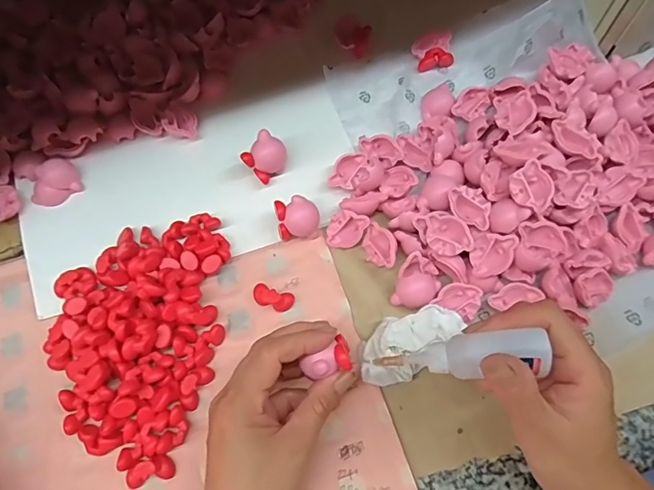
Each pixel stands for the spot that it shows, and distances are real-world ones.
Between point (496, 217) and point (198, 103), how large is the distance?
27.0 cm

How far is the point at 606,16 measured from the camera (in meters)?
0.395

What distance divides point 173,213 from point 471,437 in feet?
0.937

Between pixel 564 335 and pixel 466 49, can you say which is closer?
pixel 564 335

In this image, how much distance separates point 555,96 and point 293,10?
0.250m

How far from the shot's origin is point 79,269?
351 millimetres

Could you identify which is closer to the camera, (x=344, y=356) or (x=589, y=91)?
(x=344, y=356)

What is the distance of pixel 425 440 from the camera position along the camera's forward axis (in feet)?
1.034

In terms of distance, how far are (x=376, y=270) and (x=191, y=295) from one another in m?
0.142

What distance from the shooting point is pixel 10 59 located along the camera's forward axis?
409mm

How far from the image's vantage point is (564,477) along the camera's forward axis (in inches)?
9.78

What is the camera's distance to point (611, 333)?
34.0cm

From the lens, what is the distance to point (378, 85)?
1.356 ft

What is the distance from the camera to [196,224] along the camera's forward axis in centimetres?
36.5

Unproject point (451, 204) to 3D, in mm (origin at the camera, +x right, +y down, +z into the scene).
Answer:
(91, -30, 344)

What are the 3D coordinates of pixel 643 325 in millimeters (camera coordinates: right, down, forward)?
(227, 58, 341)

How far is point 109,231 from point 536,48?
393mm

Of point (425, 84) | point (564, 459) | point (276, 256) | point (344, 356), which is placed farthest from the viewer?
point (425, 84)

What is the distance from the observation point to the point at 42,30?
1.405 ft

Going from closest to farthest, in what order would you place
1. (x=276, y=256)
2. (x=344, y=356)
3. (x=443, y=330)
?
(x=344, y=356) < (x=443, y=330) < (x=276, y=256)

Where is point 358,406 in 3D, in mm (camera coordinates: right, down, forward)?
(21, 113, 321)

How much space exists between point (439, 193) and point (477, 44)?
0.166m

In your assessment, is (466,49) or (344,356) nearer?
(344,356)
